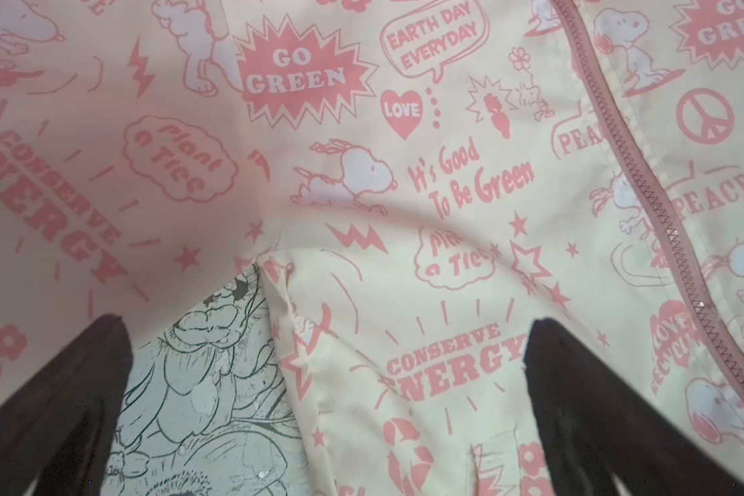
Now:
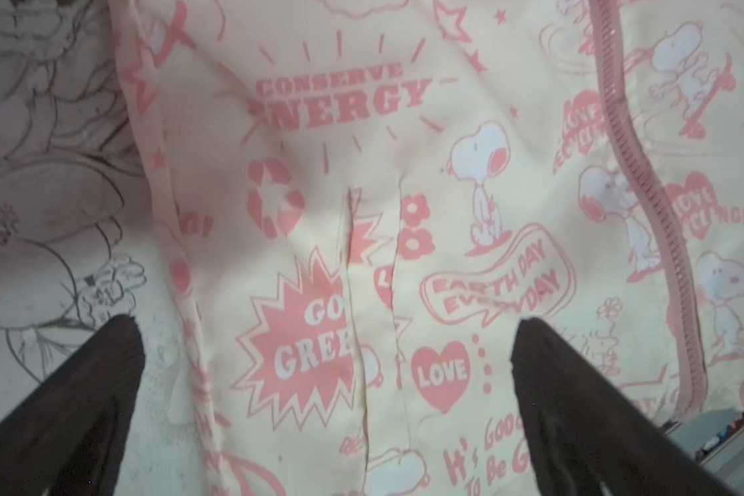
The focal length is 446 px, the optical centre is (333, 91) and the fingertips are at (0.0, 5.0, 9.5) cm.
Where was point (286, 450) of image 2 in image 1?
out of view
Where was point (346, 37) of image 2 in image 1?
[449, 306]
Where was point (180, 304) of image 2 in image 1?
out of view
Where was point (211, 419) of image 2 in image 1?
out of view
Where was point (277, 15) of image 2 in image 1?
[395, 298]
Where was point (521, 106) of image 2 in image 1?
[608, 330]
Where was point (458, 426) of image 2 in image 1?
out of view
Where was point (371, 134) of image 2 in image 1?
[482, 392]
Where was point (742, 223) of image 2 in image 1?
out of view
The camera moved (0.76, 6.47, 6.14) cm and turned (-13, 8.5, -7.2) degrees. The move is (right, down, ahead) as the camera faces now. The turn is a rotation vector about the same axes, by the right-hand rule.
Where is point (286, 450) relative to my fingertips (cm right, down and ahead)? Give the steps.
Same point in image 1: out of view, so can't triangulate
Estimated depth: about 16.5 cm
Right of the camera: about -1.7 cm
Down from the camera: about 12.5 cm
From the fingertips = (right, down, depth) - fingertips = (-1.7, 12.5, 16.5) - (0.0, 5.0, 9.5) = (-1.7, 7.5, 7.0) cm
Is that point where the fingertips would close? no
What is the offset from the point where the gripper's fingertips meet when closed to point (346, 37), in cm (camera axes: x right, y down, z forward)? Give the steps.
Same point in image 1: (449, 306)
Lens distortion: small, but non-square pixels can throw off triangulation
Estimated depth: about 15.8 cm
Right of the camera = (x - centre x) * depth / focal length = (346 - 333) * 15.8 / 446 = 0.5 cm
Down from the camera = (y - centre y) * depth / focal length = (37 - 91) * 15.8 / 446 = -1.9 cm
From the fingertips = (right, down, depth) - fingertips = (0.5, -1.9, 15.8) - (0.0, 5.0, 9.5) = (0.5, -6.9, 6.3) cm
Is that point where the fingertips would close? no
